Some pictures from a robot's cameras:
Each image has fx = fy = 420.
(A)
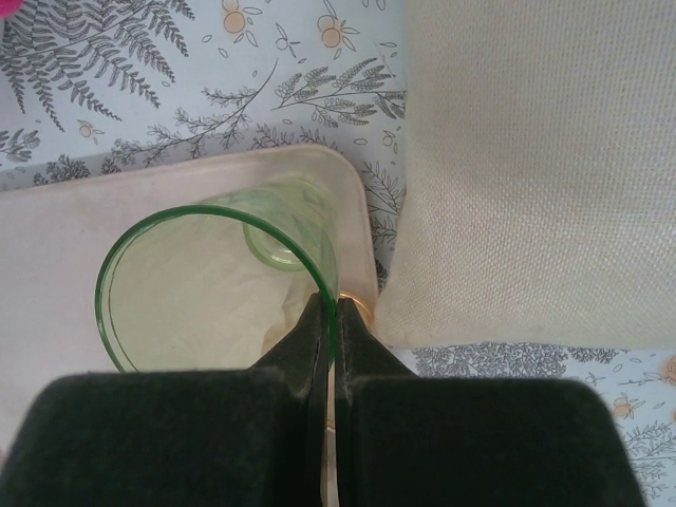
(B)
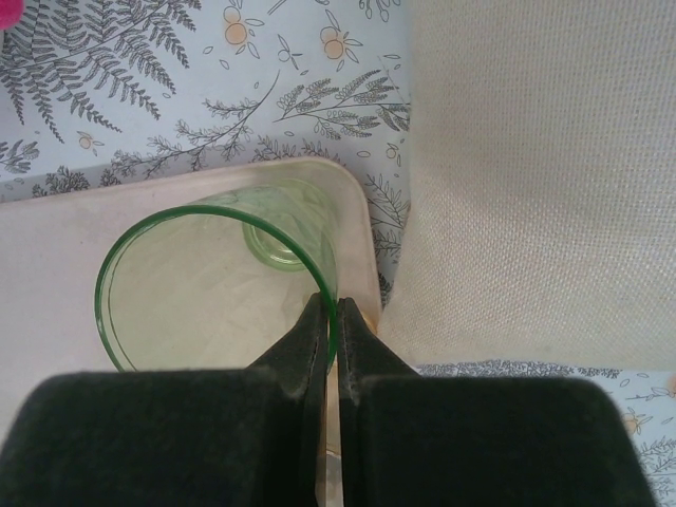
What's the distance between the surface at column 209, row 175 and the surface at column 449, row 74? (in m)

0.17 metres

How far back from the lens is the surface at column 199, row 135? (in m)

0.26 metres

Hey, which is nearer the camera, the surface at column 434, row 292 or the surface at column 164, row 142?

the surface at column 434, row 292

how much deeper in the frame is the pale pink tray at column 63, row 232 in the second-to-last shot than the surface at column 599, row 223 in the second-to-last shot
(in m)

0.15 metres

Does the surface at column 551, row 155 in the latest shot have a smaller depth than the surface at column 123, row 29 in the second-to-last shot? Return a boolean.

true

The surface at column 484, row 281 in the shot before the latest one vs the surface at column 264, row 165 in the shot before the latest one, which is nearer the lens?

the surface at column 484, row 281 in the shot before the latest one

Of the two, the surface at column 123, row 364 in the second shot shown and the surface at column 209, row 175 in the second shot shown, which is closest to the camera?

the surface at column 123, row 364 in the second shot shown

